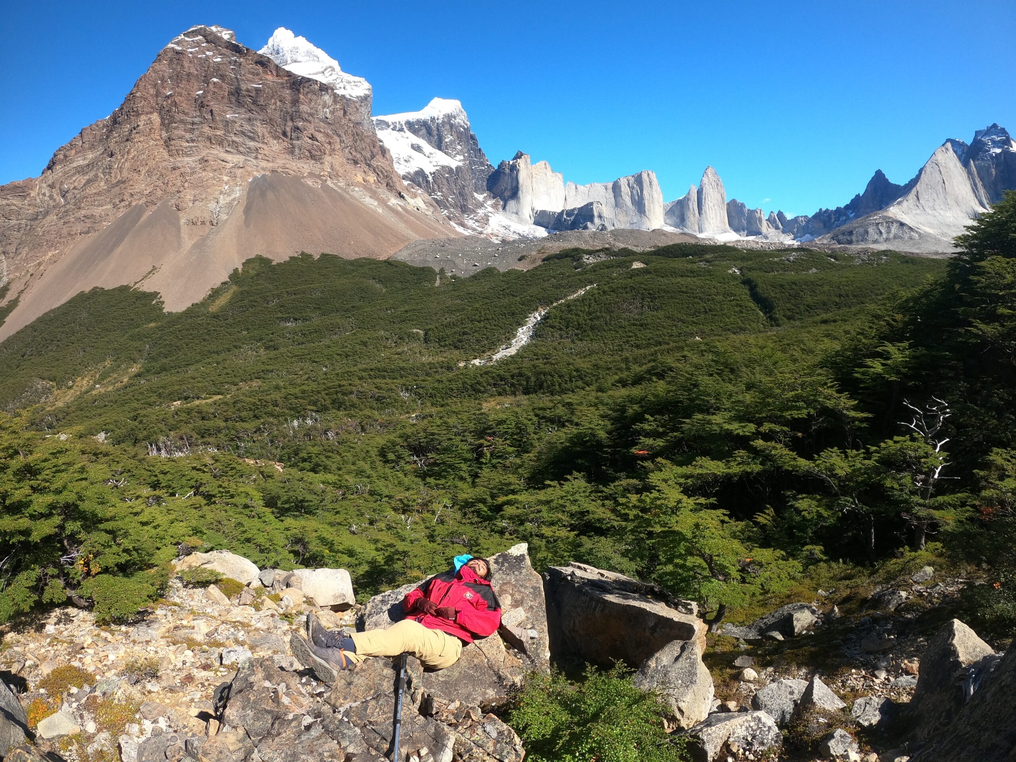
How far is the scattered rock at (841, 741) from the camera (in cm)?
504.7
